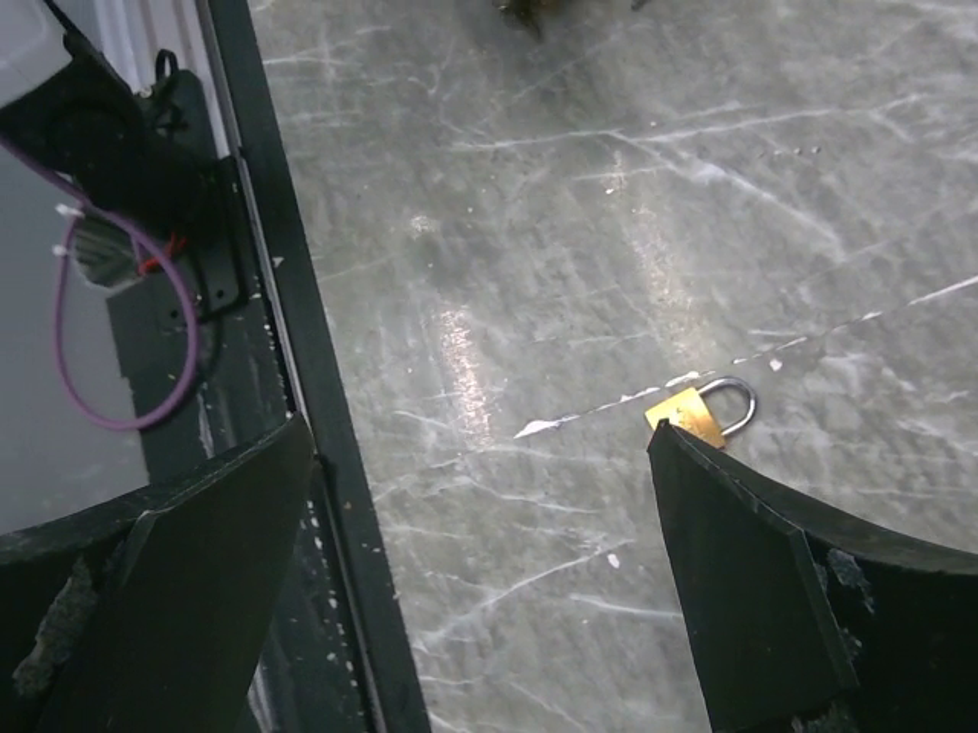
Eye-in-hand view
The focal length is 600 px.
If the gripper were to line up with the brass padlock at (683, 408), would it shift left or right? Right
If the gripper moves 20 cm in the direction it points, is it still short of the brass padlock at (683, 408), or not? No
